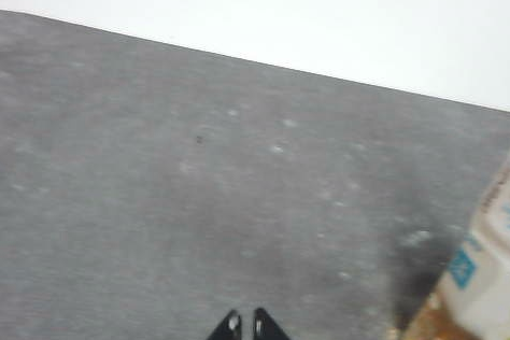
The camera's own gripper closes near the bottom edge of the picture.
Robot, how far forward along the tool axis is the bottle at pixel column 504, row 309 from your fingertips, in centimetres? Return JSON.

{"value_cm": 8.2}

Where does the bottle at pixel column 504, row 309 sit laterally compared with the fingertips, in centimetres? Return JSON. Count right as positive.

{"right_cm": 11.2}

